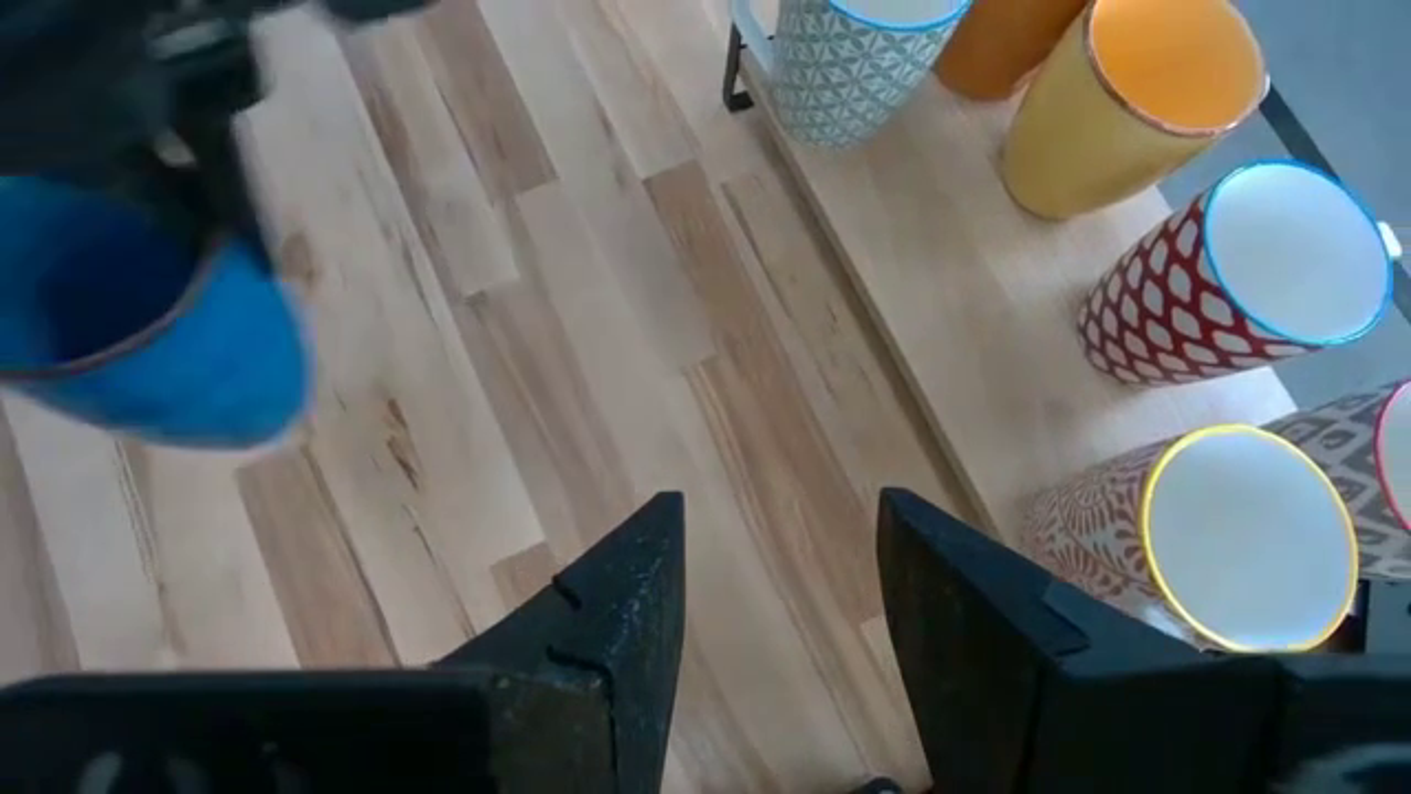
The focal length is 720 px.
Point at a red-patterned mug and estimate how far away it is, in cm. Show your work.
Pixel: (1251, 285)
Edge pixels: (1207, 192), (1254, 366)
Size in the image = √((1254 − 1207)² + (366 − 192)²) = 180 px
Physical size ≈ 7.7 cm
Distance = focal length × physical size / size in the image = 720 × 7.7 / 180 = 30.8 cm
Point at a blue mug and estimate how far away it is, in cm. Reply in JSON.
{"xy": [155, 345], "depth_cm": 21.2}
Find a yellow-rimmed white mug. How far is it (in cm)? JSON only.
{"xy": [1198, 530], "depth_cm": 25.6}
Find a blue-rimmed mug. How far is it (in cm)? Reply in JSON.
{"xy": [849, 54], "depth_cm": 31.5}
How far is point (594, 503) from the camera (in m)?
0.385
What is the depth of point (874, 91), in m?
0.338
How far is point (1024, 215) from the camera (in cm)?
40.5
